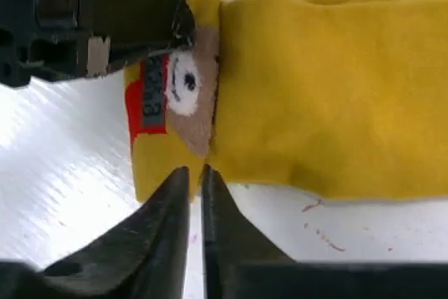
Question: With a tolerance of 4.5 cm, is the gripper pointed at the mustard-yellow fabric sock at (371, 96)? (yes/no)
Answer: no

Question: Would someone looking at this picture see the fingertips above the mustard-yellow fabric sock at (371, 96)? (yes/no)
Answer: no

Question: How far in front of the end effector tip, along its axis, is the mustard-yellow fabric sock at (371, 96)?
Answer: 5.5 cm

